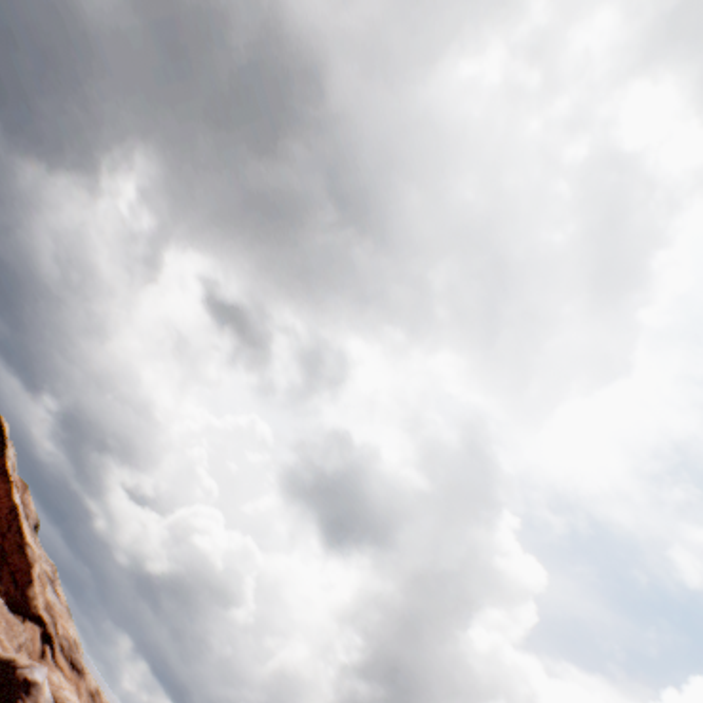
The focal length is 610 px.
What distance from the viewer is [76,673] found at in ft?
168

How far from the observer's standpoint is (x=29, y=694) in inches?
849

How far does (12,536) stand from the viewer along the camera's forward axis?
1868 inches

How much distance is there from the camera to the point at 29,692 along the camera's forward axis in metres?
21.6
